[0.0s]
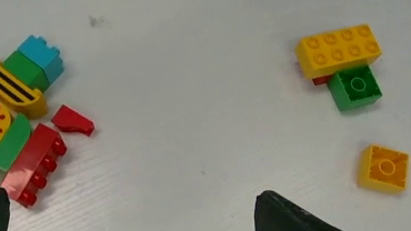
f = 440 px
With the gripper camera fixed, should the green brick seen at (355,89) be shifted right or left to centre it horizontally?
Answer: Left.
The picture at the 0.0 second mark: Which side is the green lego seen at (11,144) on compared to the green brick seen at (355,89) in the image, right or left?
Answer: Left.
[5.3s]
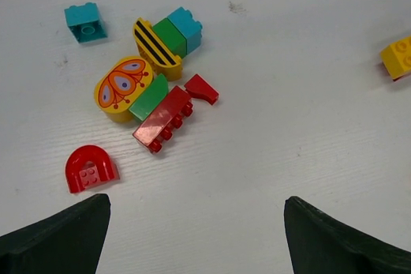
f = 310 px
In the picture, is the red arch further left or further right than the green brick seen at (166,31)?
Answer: Left.
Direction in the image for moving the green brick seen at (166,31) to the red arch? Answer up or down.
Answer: Down.
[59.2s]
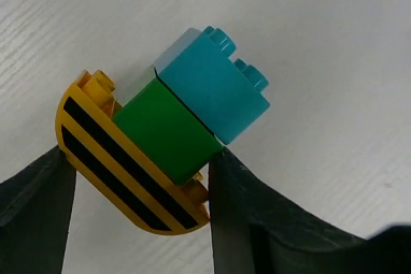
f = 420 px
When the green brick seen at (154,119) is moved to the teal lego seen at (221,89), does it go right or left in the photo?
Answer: Right.
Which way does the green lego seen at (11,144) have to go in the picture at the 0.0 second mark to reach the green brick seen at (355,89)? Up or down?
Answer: Up.
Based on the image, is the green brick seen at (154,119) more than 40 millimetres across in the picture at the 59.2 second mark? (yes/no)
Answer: No.
